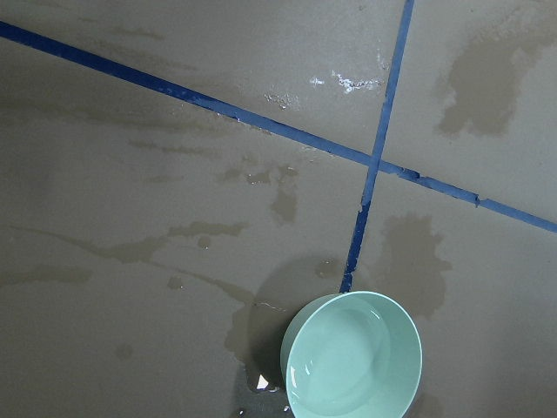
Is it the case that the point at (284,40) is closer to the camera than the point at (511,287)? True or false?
true
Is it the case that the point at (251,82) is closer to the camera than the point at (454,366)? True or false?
true
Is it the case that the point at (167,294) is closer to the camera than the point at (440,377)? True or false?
true
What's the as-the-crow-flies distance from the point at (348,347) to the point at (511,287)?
~20.3 cm
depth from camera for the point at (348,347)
~34.8 cm
